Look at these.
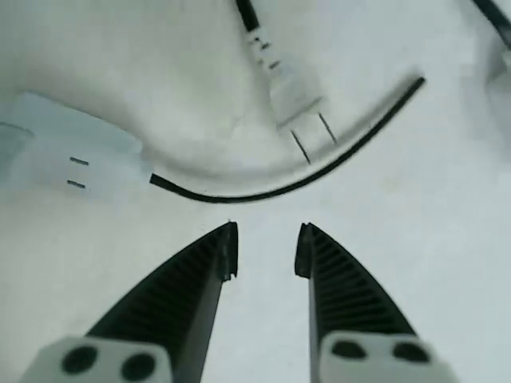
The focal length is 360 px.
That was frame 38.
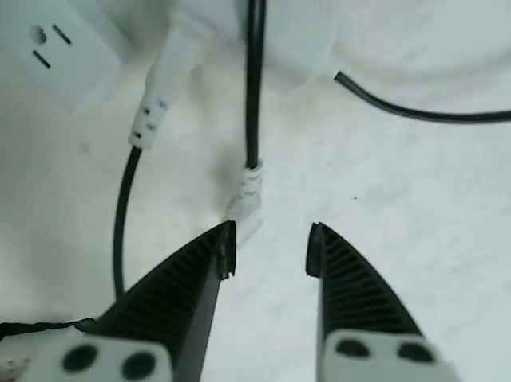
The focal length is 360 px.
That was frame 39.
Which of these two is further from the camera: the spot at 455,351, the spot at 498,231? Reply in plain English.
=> The spot at 455,351 is the more distant one.
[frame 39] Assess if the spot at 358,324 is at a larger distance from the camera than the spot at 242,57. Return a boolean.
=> False
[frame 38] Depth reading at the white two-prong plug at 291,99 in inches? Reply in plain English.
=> Approximately 6.0 inches.
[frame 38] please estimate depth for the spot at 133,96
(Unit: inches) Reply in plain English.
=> Somewhere near 5.9 inches.
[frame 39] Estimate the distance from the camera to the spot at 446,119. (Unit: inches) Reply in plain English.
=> It's 5.7 inches away.
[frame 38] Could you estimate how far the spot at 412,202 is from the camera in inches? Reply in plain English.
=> Approximately 6.8 inches.
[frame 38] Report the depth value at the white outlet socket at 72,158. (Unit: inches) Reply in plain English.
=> I'd estimate 6.3 inches.
